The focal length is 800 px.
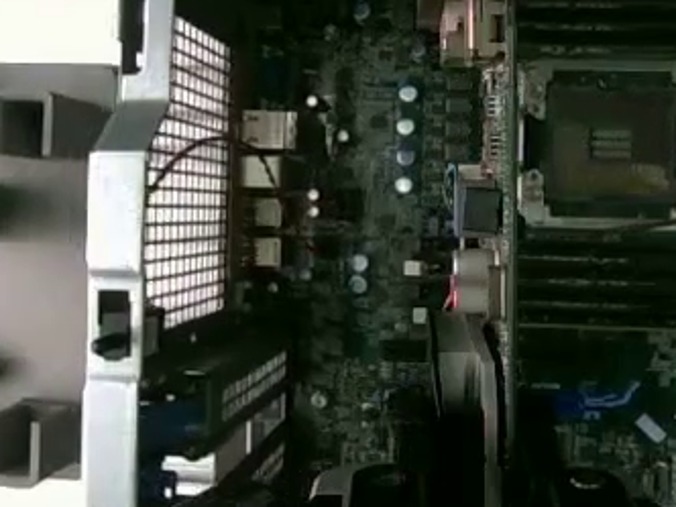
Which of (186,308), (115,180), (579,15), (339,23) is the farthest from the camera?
(339,23)

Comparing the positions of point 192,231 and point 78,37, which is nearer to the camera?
point 192,231

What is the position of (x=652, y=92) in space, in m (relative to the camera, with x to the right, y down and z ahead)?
(0.139, -0.071, 0.337)

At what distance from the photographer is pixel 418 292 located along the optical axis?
35.2 centimetres

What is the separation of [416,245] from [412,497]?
0.26 metres

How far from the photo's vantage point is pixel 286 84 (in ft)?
1.22

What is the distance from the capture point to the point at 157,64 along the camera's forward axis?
0.806 feet

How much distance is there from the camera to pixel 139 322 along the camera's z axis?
23.6 cm

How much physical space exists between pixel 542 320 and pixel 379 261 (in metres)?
0.08

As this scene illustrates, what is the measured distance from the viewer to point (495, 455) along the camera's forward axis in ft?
0.45

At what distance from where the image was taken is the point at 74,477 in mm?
423

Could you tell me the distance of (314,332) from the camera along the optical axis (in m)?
0.38

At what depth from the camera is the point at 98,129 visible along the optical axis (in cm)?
41.2

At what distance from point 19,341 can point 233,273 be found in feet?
0.47

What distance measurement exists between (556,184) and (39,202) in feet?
0.84

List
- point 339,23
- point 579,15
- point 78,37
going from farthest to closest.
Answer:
1. point 78,37
2. point 339,23
3. point 579,15

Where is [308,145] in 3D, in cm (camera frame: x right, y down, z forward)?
(-1.3, -5.0, 37.2)

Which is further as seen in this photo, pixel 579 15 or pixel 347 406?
pixel 347 406

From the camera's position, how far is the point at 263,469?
0.34 metres

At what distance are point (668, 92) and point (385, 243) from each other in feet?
0.47

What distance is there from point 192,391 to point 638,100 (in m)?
0.22

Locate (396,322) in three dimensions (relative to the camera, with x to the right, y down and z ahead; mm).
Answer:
(27, 31, 369)

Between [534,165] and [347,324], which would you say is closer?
[534,165]
